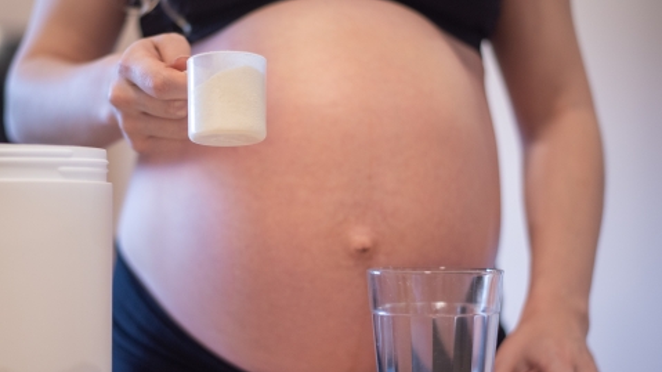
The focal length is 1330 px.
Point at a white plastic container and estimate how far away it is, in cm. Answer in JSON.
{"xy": [227, 98], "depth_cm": 80.9}
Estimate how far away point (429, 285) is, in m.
0.847
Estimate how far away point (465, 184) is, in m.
1.156
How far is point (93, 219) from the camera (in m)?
0.800
